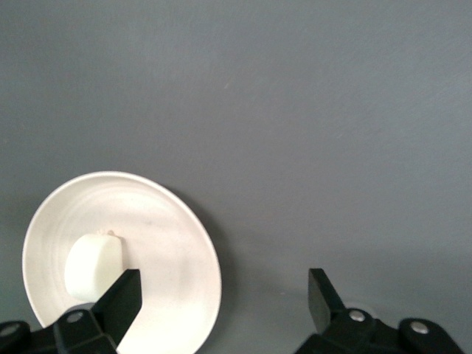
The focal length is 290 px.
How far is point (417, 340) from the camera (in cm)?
9.0
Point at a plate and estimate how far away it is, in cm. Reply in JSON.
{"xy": [173, 243], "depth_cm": 27.2}
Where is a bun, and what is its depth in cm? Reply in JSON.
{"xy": [91, 265], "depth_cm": 25.1}
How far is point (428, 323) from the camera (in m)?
0.097
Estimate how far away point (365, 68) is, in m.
0.239
